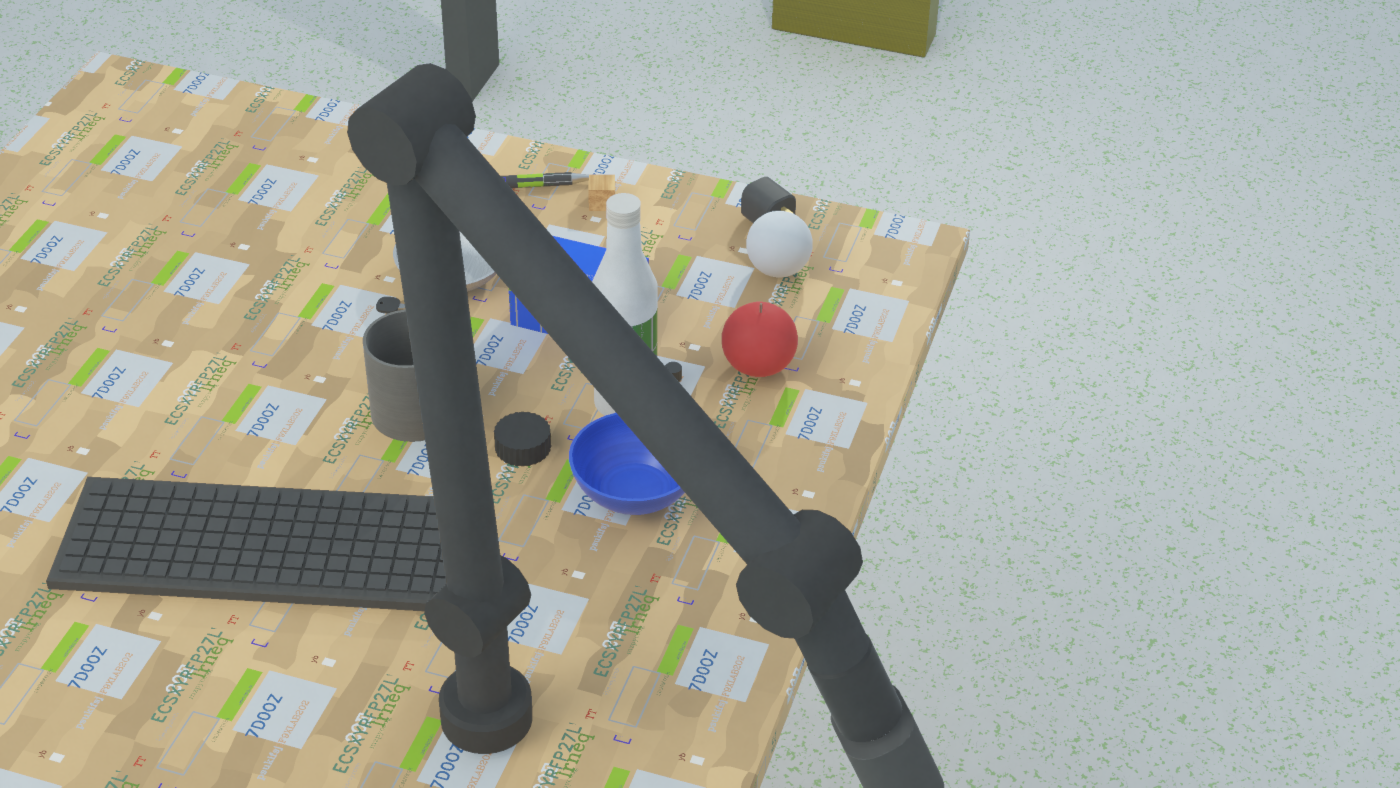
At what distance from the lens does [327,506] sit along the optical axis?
1971 mm

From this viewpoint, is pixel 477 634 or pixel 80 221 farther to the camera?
pixel 80 221

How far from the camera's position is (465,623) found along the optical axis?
5.531 ft

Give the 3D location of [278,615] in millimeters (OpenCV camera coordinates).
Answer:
(-359, 189, 1895)

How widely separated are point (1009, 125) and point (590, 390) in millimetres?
1636

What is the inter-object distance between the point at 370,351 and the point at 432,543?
0.710ft

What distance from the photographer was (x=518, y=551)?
6.418ft

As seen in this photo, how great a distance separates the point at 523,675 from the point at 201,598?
12.07 inches

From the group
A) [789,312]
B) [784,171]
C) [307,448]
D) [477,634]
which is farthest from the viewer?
[784,171]

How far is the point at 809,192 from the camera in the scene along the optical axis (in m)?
3.434

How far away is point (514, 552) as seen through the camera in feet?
6.415

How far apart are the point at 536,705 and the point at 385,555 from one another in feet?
0.679

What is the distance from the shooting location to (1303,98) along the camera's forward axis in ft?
11.965

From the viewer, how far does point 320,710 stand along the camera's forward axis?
181.8cm

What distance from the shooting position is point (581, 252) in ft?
7.086

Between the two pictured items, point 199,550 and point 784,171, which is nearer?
point 199,550

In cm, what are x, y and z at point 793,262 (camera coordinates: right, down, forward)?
(9.3, -13.1, 221.4)
